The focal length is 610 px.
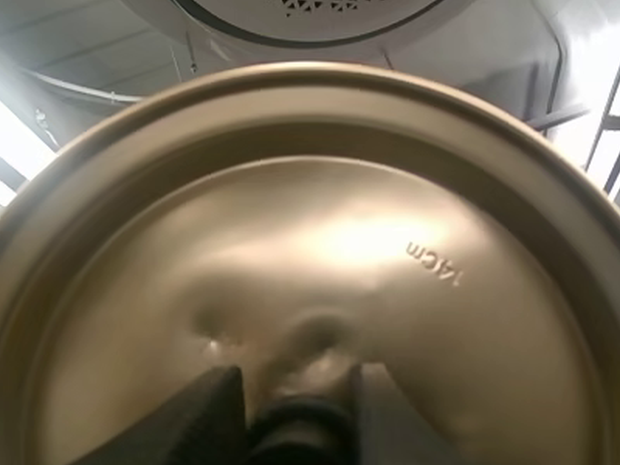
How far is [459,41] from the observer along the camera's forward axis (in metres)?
2.004

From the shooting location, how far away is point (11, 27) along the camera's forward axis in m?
2.121

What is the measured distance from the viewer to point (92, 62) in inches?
91.50

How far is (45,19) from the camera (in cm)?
213.1

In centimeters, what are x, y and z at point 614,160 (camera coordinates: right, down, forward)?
(122.7, -29.3, 232.7)

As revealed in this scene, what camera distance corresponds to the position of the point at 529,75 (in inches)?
79.21

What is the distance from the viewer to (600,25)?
6.408ft

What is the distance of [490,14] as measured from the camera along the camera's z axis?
2.031 m

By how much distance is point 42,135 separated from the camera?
1.982 meters

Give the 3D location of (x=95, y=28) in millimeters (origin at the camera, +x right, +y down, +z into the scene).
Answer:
(-744, -712, 2208)

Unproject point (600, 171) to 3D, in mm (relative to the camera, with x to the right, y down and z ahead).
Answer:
(1208, -257, 2408)

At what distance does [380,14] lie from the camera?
1201mm
